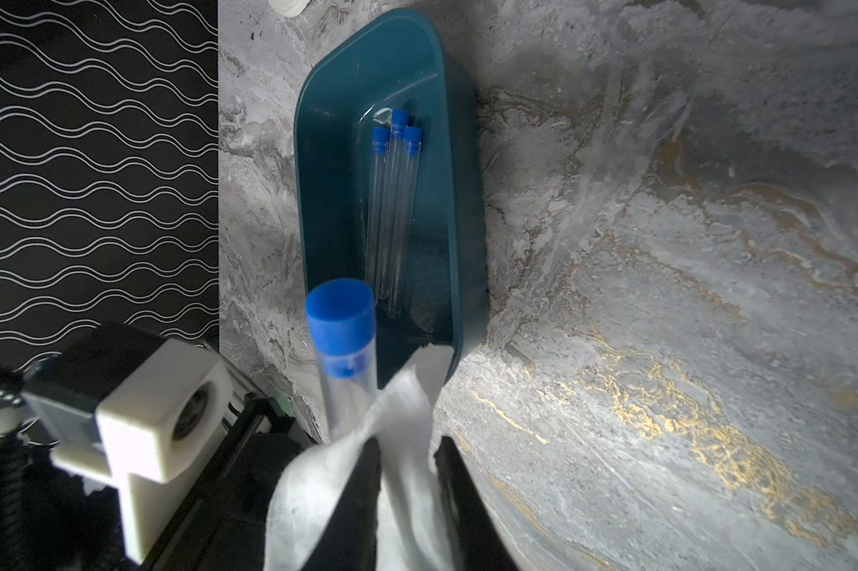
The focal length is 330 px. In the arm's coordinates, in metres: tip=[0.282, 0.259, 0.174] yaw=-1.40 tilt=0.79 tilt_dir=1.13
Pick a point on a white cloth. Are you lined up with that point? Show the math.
White cloth: pixel (401, 441)
Spot straight below the gripper: (568, 342)
Error right in the picture: about 0.004 m
Error up in the picture: about 0.010 m (measured parallel to the ground, though from here the point appears below the landing spot)
Picture right, in the arm's axes = (cos(yaw), sin(yaw)) = (cos(-1.40), sin(-1.40)) = (0.170, -0.985)
Picture up, in the arm's axes = (-sin(yaw), cos(yaw)) = (0.985, 0.170)
Move = error right * picture right + error up * picture up = 0.004 * (0.170, -0.985) + 0.010 * (0.985, 0.170) = (0.011, -0.002) m
Goal = tip + move = (0.282, 0.259) + (0.011, -0.002) = (0.293, 0.257) m
Length of the move = sqrt(0.011^2 + (-0.002)^2) = 0.011 m
Lined up (within 0.02 m)? 0.011 < 0.02, so yes
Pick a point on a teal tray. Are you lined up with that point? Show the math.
Teal tray: pixel (376, 62)
Spot straight below the gripper: (568, 342)
Error right in the picture: about -0.136 m
Error up in the picture: about 0.197 m
Picture right, in the arm's axes = (cos(yaw), sin(yaw)) = (cos(-1.40), sin(-1.40)) = (0.170, -0.985)
Picture up, in the arm's axes = (-sin(yaw), cos(yaw)) = (0.985, 0.170)
Move = error right * picture right + error up * picture up = -0.136 * (0.170, -0.985) + 0.197 * (0.985, 0.170) = (0.171, 0.167) m
Goal = tip + move = (0.282, 0.259) + (0.171, 0.167) = (0.453, 0.426) m
Length of the move = sqrt(0.171^2 + 0.167^2) = 0.239 m
Lined up (within 0.02 m)? 0.239 >= 0.02, so no
